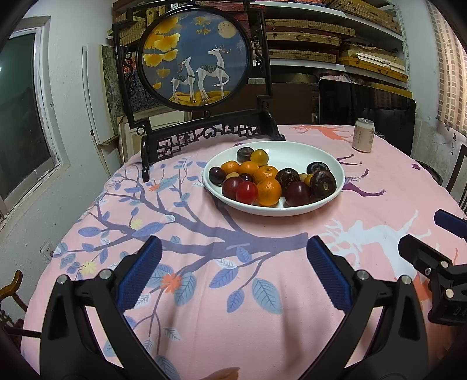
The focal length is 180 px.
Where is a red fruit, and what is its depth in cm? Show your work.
Pixel: (247, 191)
Edges: (244, 203), (249, 181)
Size in the image = √((249 - 244)² + (203 - 181)²) = 23 px
Real size ≈ 2.9 cm
Distance = focal length × real size / size in the image = 180 × 2.9 / 23 = 22.7 cm
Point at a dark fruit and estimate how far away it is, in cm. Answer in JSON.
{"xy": [323, 186], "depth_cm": 22.4}
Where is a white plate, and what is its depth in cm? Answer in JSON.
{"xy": [284, 155], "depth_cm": 39.7}
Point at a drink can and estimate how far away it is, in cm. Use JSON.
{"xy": [364, 132], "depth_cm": 38.2}
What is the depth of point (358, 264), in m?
0.164
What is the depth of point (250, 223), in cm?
24.6
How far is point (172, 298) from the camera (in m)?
0.159
